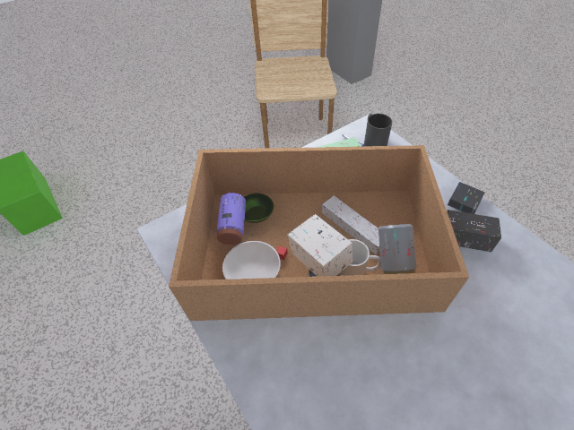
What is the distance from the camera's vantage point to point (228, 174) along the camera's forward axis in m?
1.047

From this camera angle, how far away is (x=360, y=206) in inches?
41.91

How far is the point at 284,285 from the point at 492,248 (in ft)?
1.903

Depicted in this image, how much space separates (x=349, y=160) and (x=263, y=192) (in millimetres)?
273

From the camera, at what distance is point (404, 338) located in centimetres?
82.4

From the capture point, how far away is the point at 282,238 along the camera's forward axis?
1006 mm

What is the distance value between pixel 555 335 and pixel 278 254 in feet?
2.216

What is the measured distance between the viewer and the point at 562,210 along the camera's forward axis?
2.001 m

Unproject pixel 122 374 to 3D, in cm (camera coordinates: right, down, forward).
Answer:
(-67.8, 65.8, 158.4)

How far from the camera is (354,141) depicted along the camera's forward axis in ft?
3.702

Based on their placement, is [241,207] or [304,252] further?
[241,207]

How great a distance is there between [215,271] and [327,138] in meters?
0.602

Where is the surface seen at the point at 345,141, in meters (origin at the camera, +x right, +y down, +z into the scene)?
(0.181, -0.225, 1.127)

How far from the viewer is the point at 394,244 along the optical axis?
814 millimetres

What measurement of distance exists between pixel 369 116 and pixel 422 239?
1.465 ft

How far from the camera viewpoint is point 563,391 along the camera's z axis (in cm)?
73.6

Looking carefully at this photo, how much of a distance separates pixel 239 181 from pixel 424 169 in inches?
20.10

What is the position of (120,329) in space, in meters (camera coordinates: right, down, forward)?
(-0.738, 0.509, 1.706)

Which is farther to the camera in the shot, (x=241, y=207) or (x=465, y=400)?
(x=241, y=207)

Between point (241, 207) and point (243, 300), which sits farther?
point (241, 207)

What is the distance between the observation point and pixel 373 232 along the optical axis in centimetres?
95.9
